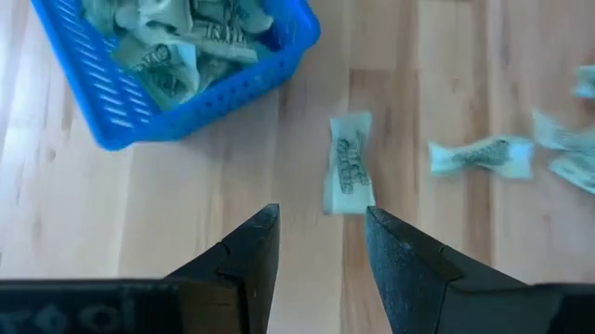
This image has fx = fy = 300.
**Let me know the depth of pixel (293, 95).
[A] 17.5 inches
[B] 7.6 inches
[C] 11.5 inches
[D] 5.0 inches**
[B]

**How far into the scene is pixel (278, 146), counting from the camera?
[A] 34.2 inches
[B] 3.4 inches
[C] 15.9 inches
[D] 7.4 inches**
[D]

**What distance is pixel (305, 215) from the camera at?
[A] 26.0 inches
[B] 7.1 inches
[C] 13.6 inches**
[B]

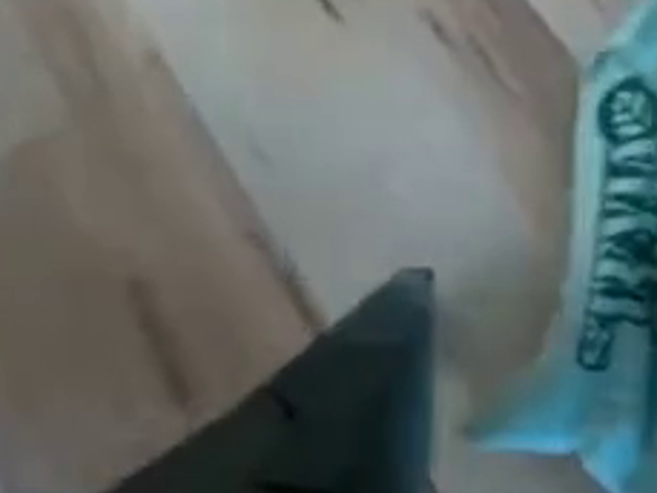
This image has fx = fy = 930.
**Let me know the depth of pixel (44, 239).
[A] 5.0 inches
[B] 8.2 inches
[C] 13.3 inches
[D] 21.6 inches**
[A]

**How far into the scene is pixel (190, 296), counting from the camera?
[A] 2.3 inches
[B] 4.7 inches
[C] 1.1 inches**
[B]

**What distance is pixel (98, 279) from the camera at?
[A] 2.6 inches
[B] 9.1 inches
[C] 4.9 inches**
[C]

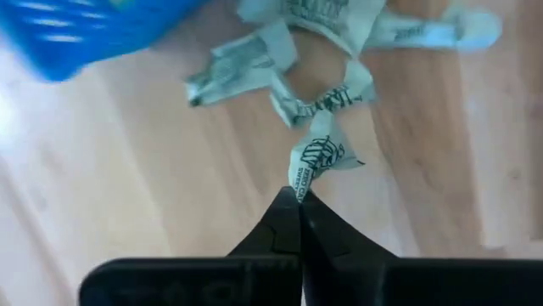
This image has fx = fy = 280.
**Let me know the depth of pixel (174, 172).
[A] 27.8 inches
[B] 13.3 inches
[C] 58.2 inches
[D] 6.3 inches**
[D]

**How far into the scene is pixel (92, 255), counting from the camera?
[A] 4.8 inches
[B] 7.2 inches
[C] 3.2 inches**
[B]

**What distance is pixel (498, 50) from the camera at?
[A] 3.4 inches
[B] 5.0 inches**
[B]

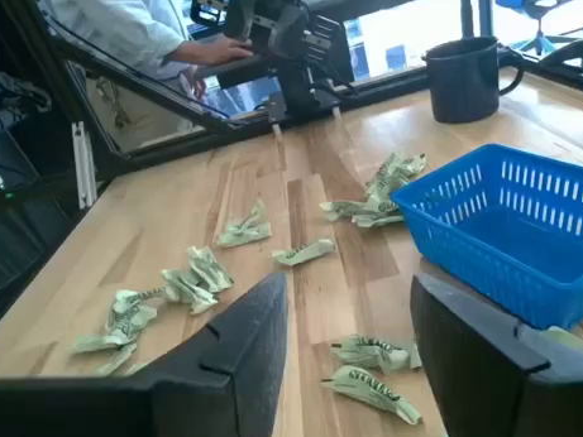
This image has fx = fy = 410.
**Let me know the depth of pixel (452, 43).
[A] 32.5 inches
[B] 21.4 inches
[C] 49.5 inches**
[B]

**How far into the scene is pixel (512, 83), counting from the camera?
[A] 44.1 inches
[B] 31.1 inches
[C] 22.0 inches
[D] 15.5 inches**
[C]

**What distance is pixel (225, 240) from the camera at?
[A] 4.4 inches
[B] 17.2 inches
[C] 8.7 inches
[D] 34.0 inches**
[B]

